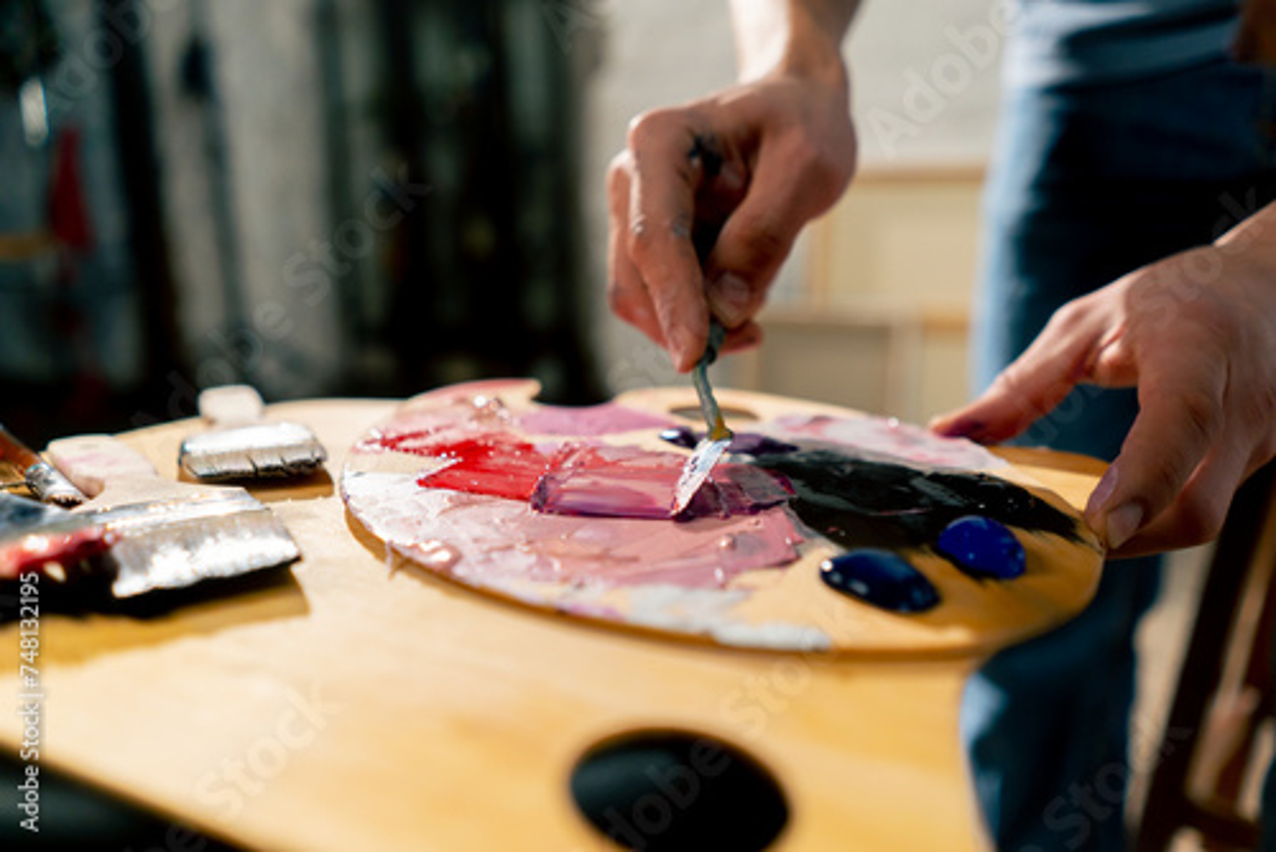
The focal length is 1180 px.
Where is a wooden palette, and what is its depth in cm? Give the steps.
Pixel: (751, 590)
Endpoints: (343, 478), (1093, 590)
Apparent size = √((1093 − 343)² + (590 − 478)²) = 758 px
Real size ≈ 27.4 cm
Depth = focal length × real size / apparent size = 1180 × 27.4 / 758 = 42.7 cm
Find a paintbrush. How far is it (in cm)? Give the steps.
Pixel: (169, 521)
Endpoints: (49, 452), (284, 565)
Apparent size = √((284 − 49)² + (565 − 452)²) = 261 px
Real size ≈ 9.5 cm
Depth = focal length × real size / apparent size = 1180 × 9.5 / 261 = 43.0 cm
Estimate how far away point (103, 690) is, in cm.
36.5
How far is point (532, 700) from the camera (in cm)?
36.5
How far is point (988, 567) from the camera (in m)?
0.442
